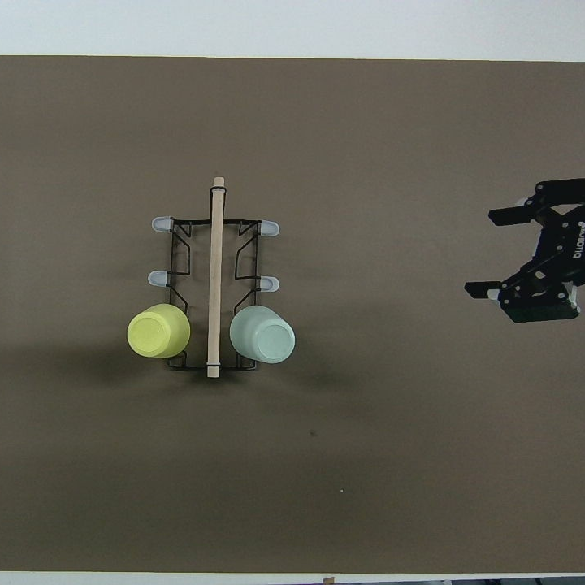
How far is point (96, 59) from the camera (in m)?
0.894
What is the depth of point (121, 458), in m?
0.830
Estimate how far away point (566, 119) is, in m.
0.885
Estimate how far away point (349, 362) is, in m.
0.847
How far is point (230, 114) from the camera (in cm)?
88.9
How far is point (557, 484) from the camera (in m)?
0.822
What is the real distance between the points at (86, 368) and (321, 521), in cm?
41.5
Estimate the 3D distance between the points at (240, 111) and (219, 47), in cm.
11.7
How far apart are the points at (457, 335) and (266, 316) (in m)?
0.337
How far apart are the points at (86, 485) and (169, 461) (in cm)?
12.7
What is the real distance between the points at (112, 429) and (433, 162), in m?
0.651
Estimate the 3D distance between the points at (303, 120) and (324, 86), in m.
0.067
